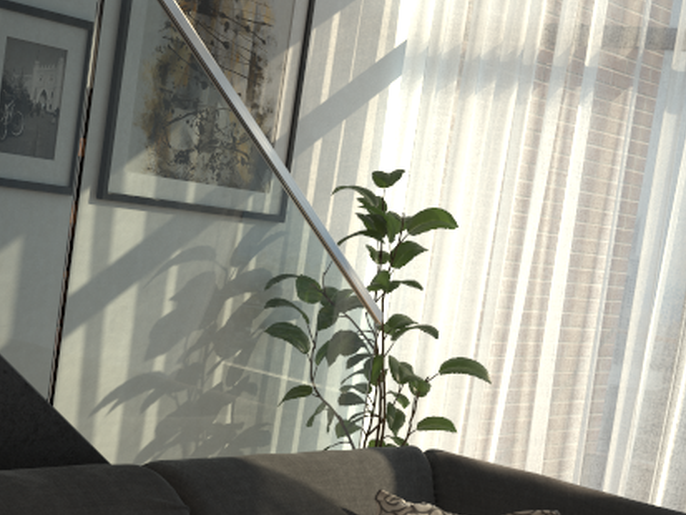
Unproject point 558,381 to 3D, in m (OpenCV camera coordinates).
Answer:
(0.73, 0.42, 5.00)

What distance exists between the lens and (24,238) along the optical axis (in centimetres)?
273

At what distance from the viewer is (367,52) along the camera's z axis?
17.7 ft

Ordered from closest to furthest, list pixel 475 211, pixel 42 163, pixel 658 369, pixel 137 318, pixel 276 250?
pixel 42 163 → pixel 137 318 → pixel 276 250 → pixel 658 369 → pixel 475 211

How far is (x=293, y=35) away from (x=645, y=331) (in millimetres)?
1520

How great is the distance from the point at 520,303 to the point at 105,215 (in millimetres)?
2428

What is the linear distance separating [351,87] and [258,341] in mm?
2186

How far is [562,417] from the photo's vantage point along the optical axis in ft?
16.6

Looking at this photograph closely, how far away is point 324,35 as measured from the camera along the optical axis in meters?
5.17

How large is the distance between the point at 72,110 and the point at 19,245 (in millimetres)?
276

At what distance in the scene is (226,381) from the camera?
10.6 feet

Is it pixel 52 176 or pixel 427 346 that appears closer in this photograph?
pixel 52 176

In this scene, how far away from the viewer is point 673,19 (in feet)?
16.2

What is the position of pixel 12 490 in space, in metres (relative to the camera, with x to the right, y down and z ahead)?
(-0.56, 0.39, 2.45)

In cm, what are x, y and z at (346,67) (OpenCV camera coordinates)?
(1, -67, 529)

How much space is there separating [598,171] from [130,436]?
2.43 meters

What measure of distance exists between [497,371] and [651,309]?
2.24ft

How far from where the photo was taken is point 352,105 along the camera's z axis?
5.36m

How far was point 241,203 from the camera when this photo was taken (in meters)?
3.20

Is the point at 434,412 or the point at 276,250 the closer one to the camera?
the point at 276,250

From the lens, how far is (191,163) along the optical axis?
10.1 ft

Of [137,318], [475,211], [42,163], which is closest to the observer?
[42,163]
